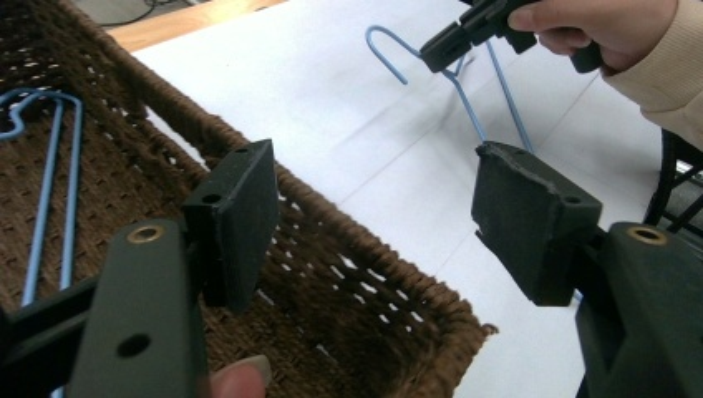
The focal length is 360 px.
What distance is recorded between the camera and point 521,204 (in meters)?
0.089

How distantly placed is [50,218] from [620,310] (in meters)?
0.313

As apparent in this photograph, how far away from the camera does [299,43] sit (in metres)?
0.437

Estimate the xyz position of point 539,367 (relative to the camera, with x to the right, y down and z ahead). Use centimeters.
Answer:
(11.9, 10.6, 22.3)

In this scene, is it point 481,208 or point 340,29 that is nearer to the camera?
point 481,208

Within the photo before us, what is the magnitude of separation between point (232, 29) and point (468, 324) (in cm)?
45.1

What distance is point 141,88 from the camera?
19.7 centimetres

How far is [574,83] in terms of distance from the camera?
44.9 centimetres

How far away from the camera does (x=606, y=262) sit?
0.230 ft

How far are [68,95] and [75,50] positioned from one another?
9.1 centimetres

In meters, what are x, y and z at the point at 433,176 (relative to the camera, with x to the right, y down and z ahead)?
(0.075, -0.019, 0.320)

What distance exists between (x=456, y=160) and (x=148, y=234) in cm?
30.0

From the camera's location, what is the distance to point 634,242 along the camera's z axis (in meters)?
0.069

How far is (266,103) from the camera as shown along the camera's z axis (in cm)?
35.6

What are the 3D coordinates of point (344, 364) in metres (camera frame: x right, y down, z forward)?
(-0.003, 0.096, 0.207)

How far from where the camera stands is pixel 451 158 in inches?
13.27

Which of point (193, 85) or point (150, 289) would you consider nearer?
point (150, 289)

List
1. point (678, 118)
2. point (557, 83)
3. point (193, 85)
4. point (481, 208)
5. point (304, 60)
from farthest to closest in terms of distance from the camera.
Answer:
point (557, 83) → point (304, 60) → point (193, 85) → point (678, 118) → point (481, 208)

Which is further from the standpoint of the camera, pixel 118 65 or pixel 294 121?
pixel 294 121

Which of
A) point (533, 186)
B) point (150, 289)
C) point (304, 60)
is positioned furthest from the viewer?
point (304, 60)

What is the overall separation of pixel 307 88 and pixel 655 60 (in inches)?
11.66

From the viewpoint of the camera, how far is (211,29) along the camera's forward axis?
1.427 ft

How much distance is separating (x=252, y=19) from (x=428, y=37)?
23.4cm
